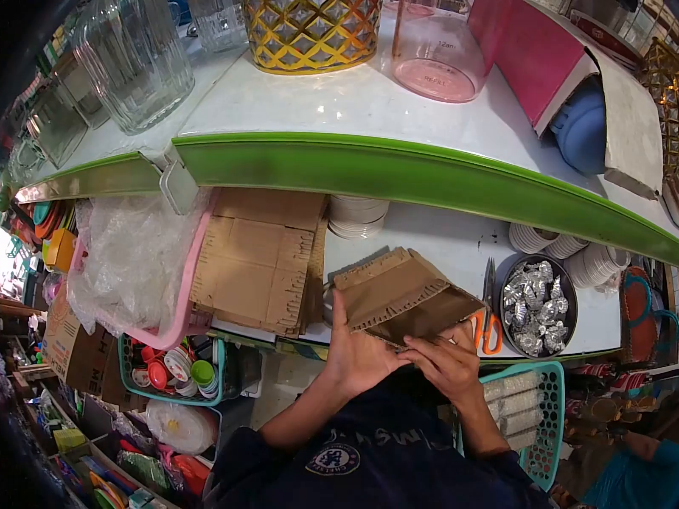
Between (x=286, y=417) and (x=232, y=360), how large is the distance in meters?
0.539

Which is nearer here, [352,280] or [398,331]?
[398,331]

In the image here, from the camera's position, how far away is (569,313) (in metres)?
0.385

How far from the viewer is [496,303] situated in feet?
1.366

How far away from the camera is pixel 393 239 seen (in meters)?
0.478

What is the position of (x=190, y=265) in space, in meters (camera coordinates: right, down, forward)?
(-0.214, 0.016, 0.328)

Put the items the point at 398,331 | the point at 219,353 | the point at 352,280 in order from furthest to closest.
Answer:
the point at 219,353, the point at 352,280, the point at 398,331

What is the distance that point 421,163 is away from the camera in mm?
117

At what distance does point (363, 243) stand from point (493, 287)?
0.268 metres

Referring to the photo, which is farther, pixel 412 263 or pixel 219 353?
pixel 219 353

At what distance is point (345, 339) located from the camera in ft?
0.995

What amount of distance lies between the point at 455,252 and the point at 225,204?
0.420 m

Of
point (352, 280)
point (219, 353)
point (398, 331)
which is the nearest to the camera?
point (398, 331)

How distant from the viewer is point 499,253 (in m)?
0.458

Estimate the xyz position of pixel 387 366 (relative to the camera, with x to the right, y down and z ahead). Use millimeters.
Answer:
(61, 148, 315)

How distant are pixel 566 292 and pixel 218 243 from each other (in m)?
0.670

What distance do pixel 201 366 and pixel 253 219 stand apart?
0.603m

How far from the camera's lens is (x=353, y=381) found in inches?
11.64

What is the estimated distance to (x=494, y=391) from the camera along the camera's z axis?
49.2 cm

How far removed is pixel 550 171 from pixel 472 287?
372 mm

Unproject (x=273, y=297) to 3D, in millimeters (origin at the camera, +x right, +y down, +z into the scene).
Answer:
(-85, 54, 321)

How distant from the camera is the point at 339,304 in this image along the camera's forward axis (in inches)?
12.23
